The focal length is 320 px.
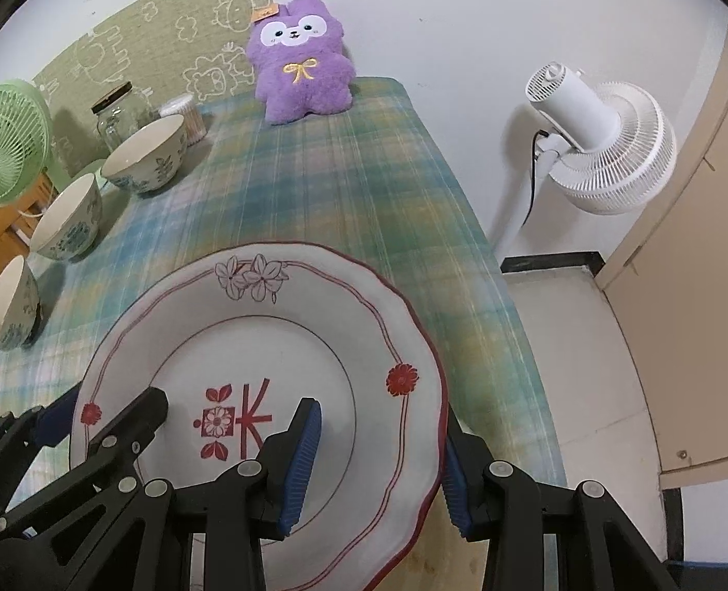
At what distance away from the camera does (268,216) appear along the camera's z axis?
27.8 centimetres

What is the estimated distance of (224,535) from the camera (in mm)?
48

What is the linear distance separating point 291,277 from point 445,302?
0.377 feet

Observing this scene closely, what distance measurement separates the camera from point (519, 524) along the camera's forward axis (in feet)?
0.163

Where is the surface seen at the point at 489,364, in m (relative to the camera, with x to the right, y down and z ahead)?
(0.081, 0.044, 0.191)

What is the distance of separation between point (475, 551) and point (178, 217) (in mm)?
382

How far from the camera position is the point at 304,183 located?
0.299 meters

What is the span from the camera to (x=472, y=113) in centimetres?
54.6

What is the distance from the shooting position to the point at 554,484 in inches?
5.67

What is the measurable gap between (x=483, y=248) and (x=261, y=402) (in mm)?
199

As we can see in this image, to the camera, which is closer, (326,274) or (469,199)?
(326,274)

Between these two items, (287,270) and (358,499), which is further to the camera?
(287,270)

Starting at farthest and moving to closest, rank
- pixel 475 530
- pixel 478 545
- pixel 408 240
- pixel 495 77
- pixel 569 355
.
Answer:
pixel 569 355, pixel 495 77, pixel 408 240, pixel 478 545, pixel 475 530

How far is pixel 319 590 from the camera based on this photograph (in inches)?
2.65

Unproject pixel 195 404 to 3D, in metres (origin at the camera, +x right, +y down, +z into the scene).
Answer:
(-0.082, 0.050, 0.132)

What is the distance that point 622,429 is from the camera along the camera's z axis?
736 mm

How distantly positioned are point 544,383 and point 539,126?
2.443 feet
